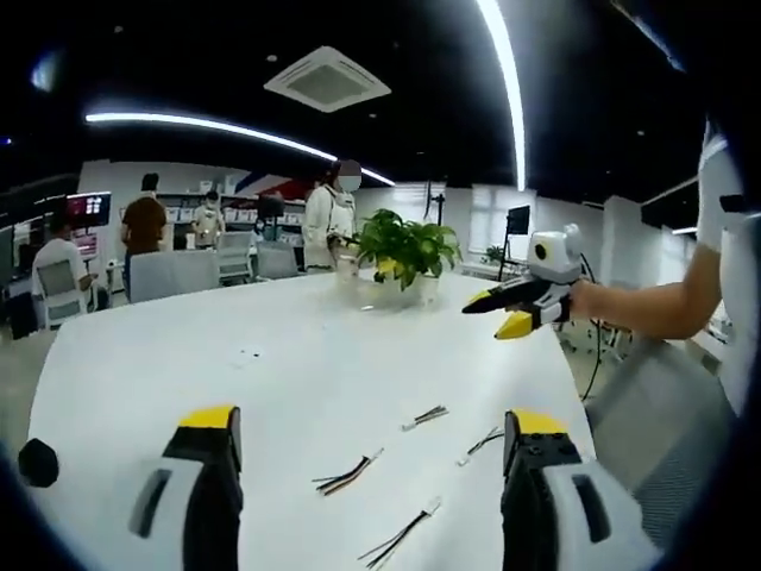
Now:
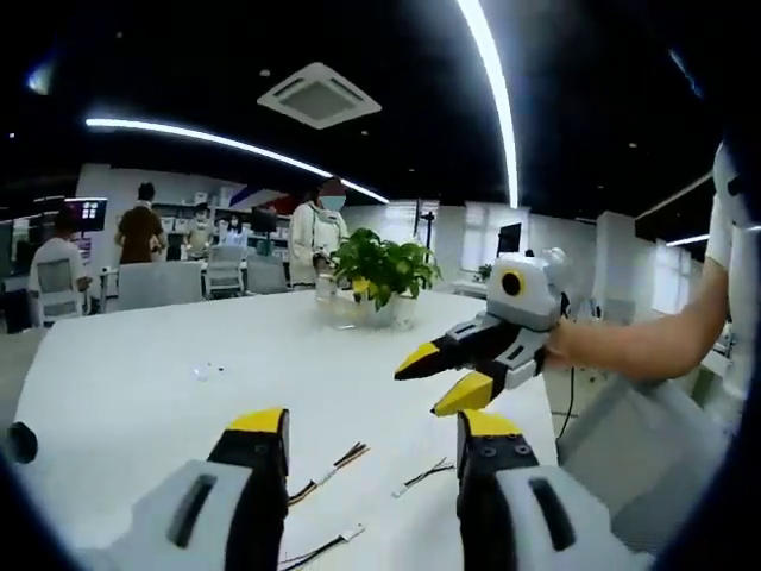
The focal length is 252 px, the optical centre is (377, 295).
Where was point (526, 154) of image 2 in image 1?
[534, 137]
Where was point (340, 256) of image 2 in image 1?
[363, 237]
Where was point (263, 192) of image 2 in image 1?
[268, 177]
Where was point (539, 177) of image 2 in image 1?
[547, 161]
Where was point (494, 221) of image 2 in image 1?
[501, 204]
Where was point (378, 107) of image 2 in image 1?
[388, 90]
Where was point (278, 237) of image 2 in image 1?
[285, 222]
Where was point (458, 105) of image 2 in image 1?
[467, 88]
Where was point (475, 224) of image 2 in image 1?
[482, 206]
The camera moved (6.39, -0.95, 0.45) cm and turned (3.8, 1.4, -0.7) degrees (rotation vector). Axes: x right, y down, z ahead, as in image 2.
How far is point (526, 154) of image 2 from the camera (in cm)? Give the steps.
In image 1: (534, 137)
Lens distortion: too large to triangulate
Depth by eye ~ 267.4 cm
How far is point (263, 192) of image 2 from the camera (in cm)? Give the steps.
In image 1: (268, 177)
Lens distortion: too large to triangulate
Depth by eye ~ 526.5 cm
